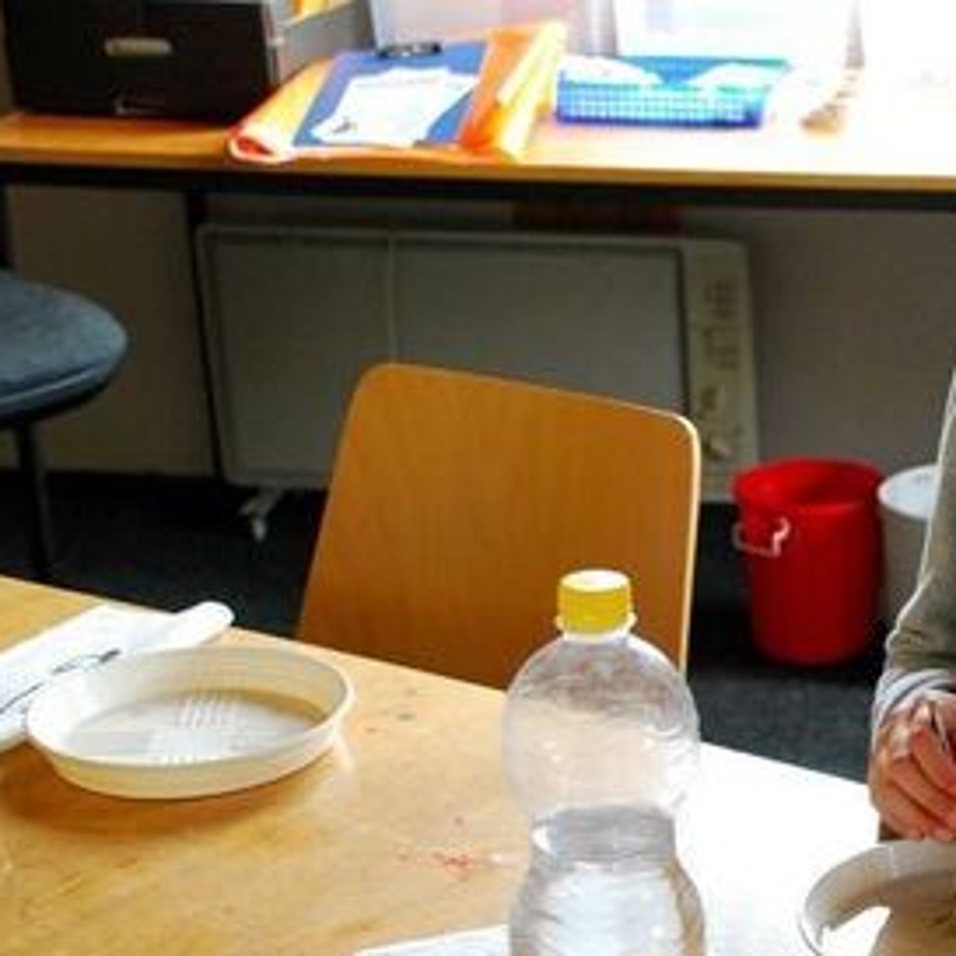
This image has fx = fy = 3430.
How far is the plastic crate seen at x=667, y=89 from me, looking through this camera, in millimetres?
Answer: 4204 millimetres.
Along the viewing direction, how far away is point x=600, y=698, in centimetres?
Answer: 238.0 centimetres.
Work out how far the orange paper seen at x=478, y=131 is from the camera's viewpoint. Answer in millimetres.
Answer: 4028 millimetres.
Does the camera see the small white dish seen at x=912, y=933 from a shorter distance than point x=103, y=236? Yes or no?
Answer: Yes.
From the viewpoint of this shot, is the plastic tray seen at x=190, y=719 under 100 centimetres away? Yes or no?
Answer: No.
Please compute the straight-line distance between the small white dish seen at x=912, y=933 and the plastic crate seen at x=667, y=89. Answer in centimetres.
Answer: 227.0 centimetres.
